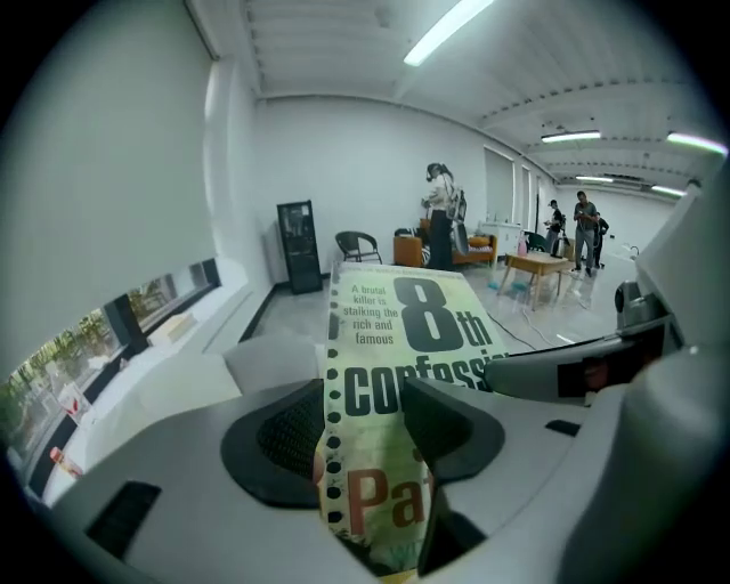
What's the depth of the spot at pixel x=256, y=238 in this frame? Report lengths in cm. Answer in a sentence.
Along the camera's viewing axis, the spot at pixel x=256, y=238 is 170.7 centimeters out.
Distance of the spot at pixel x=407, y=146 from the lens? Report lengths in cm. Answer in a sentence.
The spot at pixel x=407, y=146 lies at roughly 224.2 centimeters from the camera.
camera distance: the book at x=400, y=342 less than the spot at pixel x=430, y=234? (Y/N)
Y.
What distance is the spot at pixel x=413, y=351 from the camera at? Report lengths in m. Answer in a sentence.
The distance from the camera to the spot at pixel x=413, y=351 is 0.121 meters.
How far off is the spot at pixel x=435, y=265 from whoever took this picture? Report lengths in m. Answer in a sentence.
The z-distance from the camera to the spot at pixel x=435, y=265 is 2.180 meters.
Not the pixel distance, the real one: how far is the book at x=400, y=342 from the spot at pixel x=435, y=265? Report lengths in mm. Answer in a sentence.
The distance of the book at x=400, y=342 from the spot at pixel x=435, y=265 is about 2300 millimeters.
